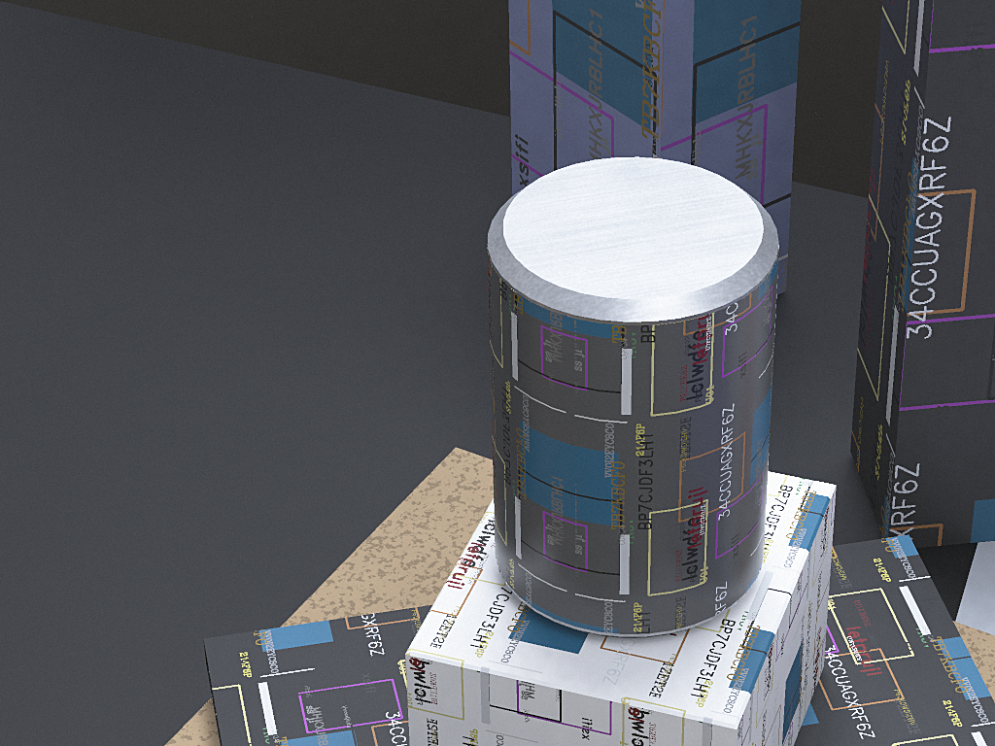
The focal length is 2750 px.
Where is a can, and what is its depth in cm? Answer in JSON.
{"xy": [631, 393], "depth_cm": 68.1}
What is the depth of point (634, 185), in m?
0.711
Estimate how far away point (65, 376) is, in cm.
108.5
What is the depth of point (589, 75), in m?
1.056
